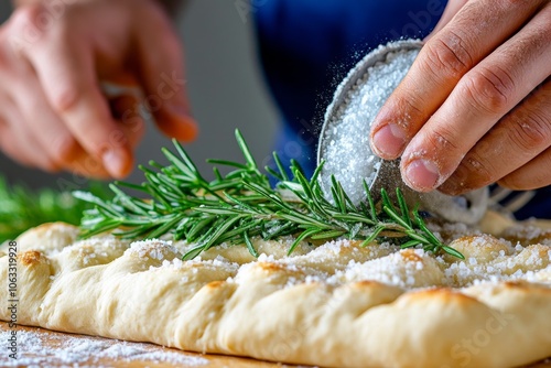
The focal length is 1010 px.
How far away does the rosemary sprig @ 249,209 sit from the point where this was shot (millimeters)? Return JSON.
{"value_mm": 377}

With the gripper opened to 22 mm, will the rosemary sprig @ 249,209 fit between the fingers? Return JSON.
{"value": false}

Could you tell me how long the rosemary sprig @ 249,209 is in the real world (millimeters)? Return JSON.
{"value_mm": 150}

